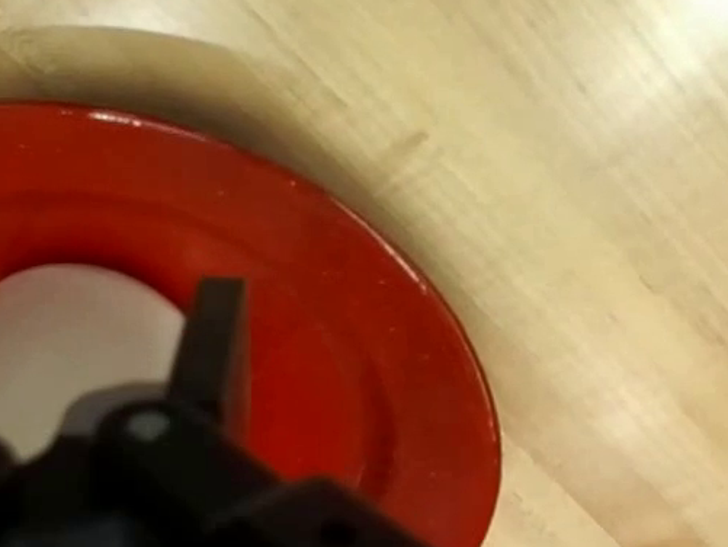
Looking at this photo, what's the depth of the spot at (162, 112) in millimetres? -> 307 mm.
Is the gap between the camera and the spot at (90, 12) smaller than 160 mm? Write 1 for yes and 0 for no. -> 0
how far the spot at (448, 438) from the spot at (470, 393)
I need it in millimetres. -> 23 mm.
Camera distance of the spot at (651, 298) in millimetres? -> 327 mm.
